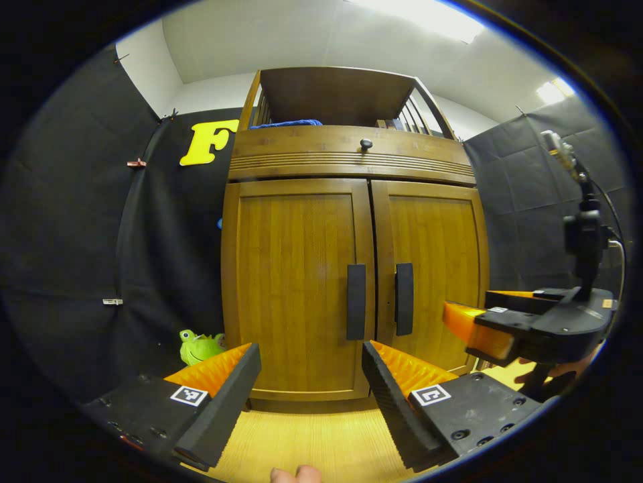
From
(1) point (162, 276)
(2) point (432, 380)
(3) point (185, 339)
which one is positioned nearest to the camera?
(2) point (432, 380)

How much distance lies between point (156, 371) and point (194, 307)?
19.61 inches

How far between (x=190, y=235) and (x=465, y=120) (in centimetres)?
225.8

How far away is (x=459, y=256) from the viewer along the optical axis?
1.291ft

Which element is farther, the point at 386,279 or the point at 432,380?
the point at 386,279

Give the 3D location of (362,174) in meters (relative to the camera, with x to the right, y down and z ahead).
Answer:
(0.083, -0.152, 0.408)

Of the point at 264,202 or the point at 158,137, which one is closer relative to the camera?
the point at 264,202

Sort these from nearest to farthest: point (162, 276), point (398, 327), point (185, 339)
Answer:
1. point (398, 327)
2. point (185, 339)
3. point (162, 276)

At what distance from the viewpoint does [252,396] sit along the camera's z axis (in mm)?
347

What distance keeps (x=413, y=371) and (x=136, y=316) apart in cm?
106.5

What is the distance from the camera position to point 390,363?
105 mm

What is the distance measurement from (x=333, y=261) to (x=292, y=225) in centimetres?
10.6

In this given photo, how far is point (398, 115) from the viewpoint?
761mm

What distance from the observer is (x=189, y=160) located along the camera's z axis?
81.6cm

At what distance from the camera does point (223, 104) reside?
0.940m

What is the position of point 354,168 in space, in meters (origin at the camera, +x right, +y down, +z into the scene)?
(0.069, -0.169, 0.409)

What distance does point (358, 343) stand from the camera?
0.366 m

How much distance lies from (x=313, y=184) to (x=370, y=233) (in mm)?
152

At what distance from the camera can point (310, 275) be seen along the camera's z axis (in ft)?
1.239

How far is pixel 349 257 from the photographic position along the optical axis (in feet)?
1.269

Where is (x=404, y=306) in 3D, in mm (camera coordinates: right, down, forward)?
(145, 126, 337)

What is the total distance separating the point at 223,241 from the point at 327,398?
1.439 feet

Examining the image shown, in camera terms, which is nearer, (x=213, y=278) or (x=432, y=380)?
(x=432, y=380)
